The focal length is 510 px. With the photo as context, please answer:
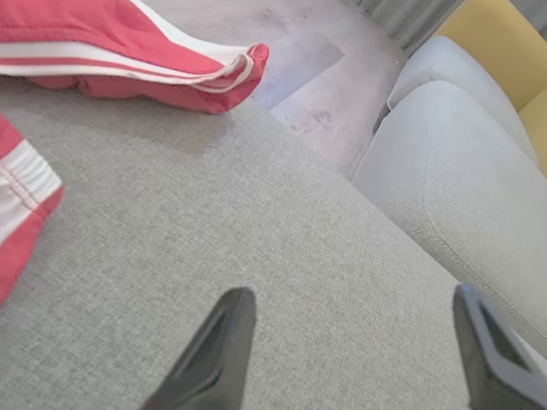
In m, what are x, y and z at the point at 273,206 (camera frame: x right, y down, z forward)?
(0.001, 0.001, 0.316)

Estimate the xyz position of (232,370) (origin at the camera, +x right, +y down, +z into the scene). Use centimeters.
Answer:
(-0.7, 2.8, 8.6)

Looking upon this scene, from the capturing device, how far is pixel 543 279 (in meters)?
0.685

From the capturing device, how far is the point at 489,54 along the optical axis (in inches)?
102.80

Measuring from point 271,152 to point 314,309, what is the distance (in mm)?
145

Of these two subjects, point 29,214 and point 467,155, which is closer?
point 29,214

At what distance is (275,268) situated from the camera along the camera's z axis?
0.271 meters

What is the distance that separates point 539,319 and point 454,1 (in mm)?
3229

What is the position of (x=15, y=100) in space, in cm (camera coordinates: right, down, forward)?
(-11.5, -4.6, 25.1)

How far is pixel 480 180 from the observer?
0.834 m

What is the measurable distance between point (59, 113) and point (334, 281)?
0.166 metres

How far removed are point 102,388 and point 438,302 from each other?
0.267 metres

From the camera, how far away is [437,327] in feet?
1.099

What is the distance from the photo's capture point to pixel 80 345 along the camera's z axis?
18.2 cm

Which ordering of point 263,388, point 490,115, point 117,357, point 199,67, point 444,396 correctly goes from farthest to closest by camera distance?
1. point 490,115
2. point 199,67
3. point 444,396
4. point 263,388
5. point 117,357

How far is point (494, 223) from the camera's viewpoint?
70.9 cm

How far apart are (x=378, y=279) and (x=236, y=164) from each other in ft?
0.392

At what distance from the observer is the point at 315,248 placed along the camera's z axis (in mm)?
310

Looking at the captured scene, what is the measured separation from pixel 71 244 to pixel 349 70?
2.134m

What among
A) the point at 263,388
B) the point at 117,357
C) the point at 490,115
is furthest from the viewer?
the point at 490,115

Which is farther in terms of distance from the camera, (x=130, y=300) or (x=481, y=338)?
(x=130, y=300)

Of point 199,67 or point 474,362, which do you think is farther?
point 199,67

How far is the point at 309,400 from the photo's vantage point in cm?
21.9
